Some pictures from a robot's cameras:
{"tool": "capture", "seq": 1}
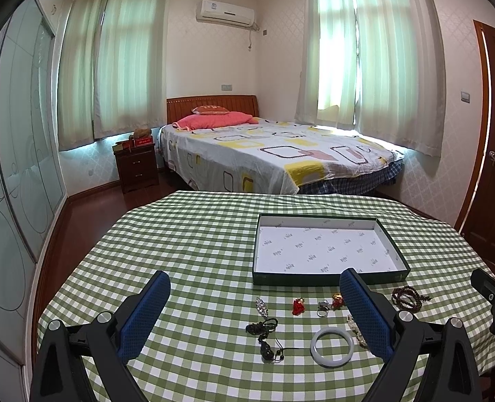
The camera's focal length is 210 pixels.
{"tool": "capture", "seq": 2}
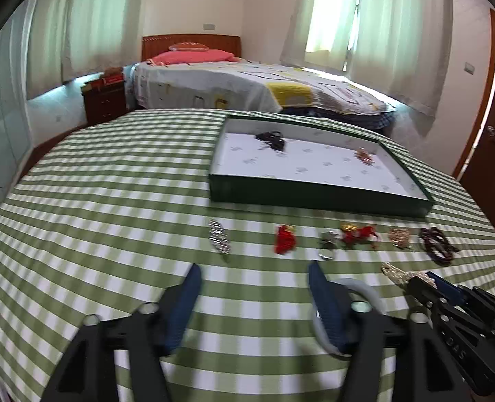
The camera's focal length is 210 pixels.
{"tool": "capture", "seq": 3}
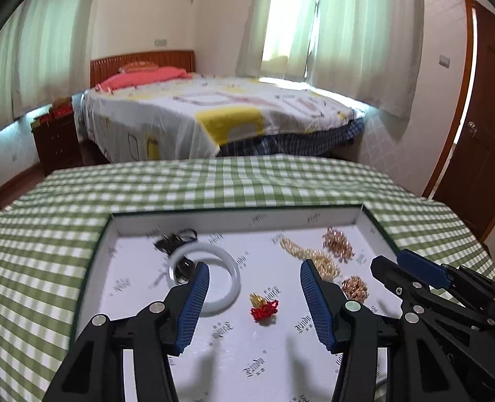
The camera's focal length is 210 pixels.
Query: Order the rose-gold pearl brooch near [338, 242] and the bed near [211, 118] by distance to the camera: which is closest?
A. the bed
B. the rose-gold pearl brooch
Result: B.
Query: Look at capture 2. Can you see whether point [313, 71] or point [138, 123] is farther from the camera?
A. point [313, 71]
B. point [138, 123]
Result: A.
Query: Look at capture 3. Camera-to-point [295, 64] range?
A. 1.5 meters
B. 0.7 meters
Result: A.
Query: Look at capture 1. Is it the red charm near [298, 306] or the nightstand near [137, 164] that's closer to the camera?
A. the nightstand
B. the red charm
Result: B.
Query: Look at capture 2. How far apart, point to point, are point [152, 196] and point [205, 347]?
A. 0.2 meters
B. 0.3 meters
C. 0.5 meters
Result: A.
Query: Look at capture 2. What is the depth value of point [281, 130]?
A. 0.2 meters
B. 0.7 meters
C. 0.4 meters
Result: C.
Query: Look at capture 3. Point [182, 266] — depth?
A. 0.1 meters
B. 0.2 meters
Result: B.
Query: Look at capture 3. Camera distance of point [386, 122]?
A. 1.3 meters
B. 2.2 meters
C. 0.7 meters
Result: A.
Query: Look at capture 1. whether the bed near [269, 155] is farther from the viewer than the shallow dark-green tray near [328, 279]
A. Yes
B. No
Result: A.
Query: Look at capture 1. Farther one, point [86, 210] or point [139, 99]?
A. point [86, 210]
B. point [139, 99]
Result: B.
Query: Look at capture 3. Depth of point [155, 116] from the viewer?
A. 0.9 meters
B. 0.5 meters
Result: B.
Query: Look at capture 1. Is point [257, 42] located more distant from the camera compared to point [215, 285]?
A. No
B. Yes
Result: B.
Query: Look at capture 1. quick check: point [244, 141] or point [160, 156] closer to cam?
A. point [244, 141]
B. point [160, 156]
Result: A.
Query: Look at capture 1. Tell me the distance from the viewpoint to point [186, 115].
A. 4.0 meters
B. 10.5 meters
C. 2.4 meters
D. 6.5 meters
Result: C.
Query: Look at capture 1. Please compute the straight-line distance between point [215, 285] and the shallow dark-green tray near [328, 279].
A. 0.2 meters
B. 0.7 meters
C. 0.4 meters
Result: A.
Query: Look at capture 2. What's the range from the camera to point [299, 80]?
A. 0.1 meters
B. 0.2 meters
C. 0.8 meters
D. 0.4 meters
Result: C.
